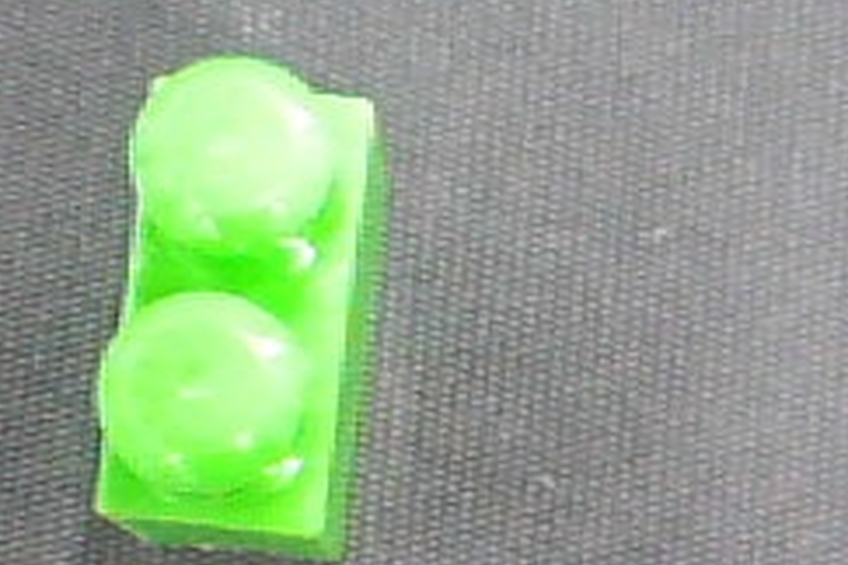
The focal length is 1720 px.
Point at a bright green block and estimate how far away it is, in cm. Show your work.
Location: (235, 357)
Opposite edges: (212, 545), (269, 64)
Size in the image = √((269 − 212)² + (545 − 64)²) = 484 px
Physical size ≈ 6.6 cm
Depth = focal length × physical size / size in the image = 1720 × 6.6 / 484 = 23.5 cm
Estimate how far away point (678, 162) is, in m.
0.280
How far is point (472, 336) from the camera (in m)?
0.276
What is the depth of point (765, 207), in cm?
27.9
